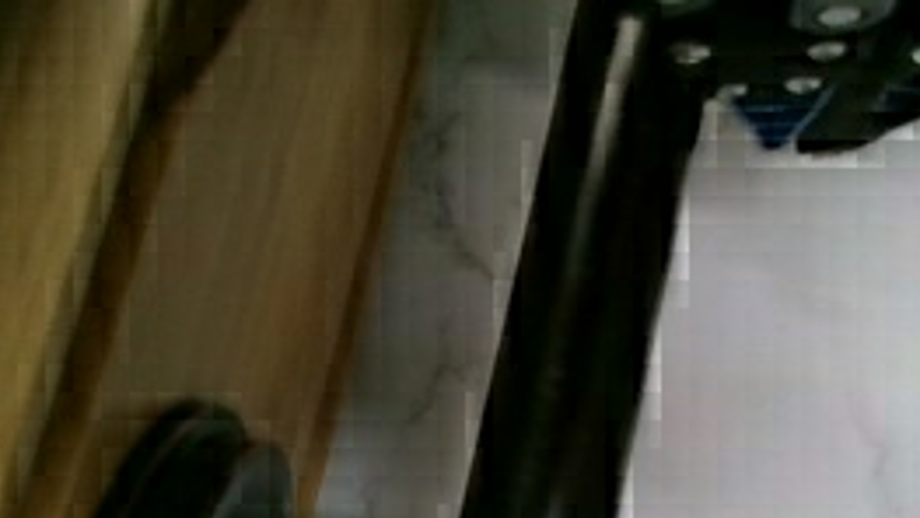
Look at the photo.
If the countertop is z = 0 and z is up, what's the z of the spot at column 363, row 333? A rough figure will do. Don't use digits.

Zero centimetres.

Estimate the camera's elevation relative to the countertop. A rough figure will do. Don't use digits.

Twenty-three centimetres.

